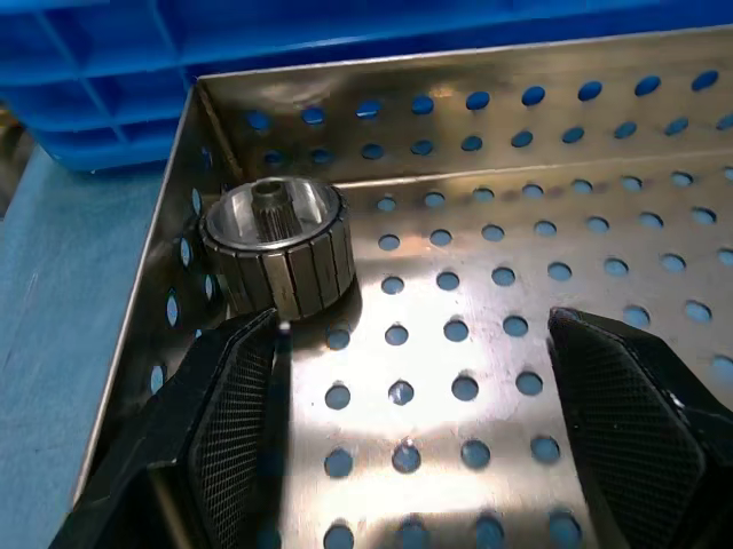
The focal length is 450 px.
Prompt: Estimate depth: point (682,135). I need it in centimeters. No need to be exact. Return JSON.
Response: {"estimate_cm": 13}

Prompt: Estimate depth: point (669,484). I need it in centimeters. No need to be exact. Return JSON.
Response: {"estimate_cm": 6}

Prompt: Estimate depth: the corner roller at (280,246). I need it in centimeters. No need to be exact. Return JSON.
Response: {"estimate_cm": 10}

